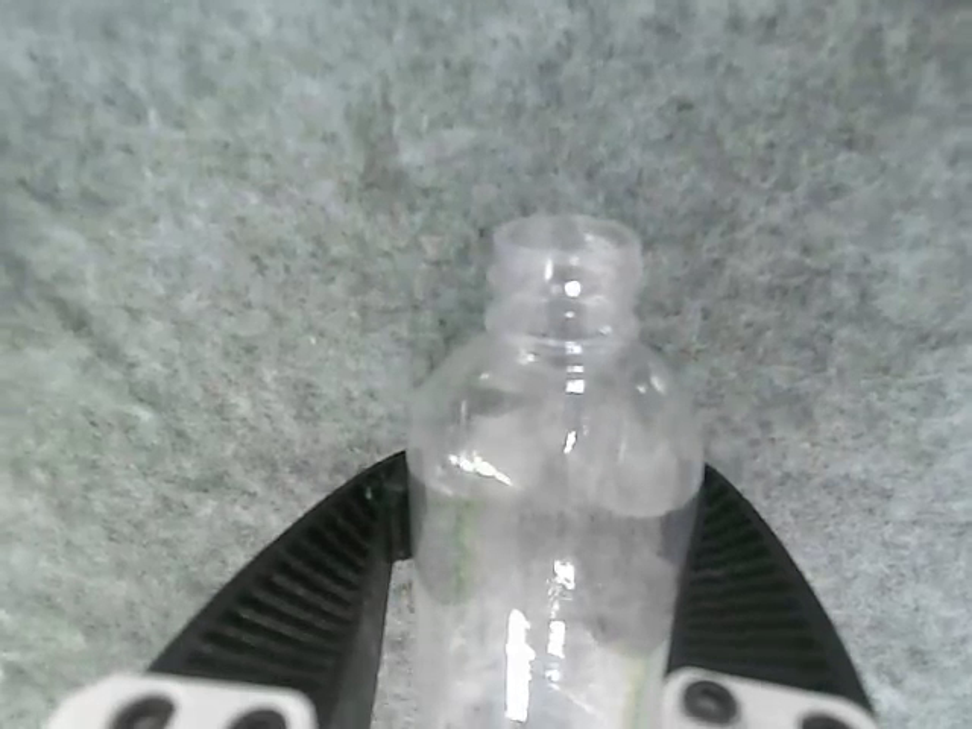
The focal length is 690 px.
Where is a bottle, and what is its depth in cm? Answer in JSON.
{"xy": [555, 444], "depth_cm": 11.6}
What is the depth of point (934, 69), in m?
0.096
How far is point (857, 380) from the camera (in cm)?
11.8
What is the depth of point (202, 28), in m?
0.098
